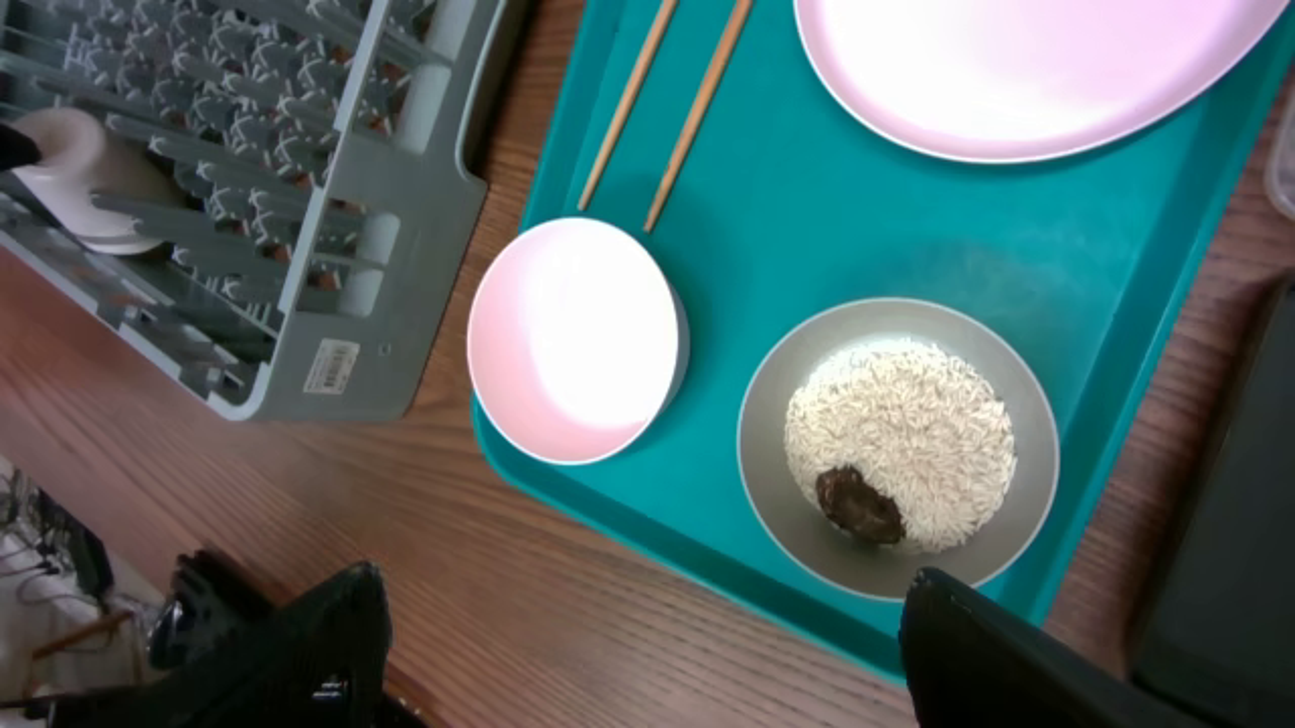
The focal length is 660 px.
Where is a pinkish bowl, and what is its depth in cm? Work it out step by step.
Location: (577, 324)
Endpoints: (494, 262), (652, 420)
Size in the image = sqrt((652 - 494)^2 + (420 - 262)^2) = 223 px
Real size: about 11.4 cm
Distance from the camera = focal length * real size / size in the image = 660 * 11.4 / 223 = 33.7 cm
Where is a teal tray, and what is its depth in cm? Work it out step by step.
Location: (820, 219)
Endpoints: (626, 128), (1150, 373)
Size in the image = sqrt((1150 - 626)^2 + (373 - 128)^2) = 578 px
Real size: about 26.5 cm
Distance from the camera = focal length * real size / size in the image = 660 * 26.5 / 578 = 30.3 cm
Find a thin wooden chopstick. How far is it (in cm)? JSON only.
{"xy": [721, 57], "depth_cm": 33.3}
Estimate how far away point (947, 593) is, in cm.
8.2
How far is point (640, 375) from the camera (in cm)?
34.6
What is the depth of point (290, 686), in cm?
7.0
